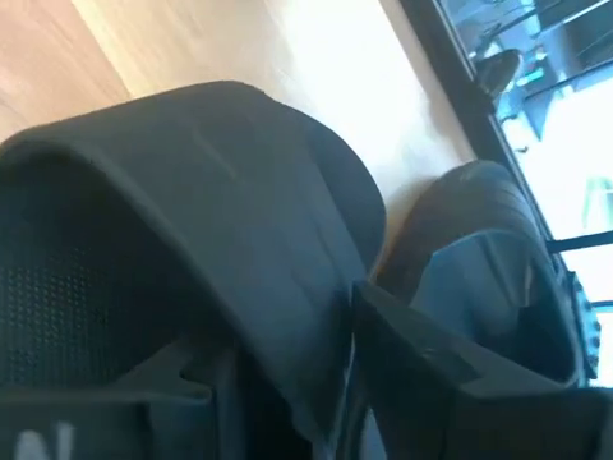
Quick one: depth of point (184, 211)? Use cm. 8.2
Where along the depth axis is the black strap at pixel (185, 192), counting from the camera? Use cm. 8.5
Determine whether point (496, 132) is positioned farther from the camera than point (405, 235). yes
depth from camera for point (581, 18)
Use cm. 286.3
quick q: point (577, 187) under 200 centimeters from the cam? no
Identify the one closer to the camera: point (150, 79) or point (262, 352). point (262, 352)
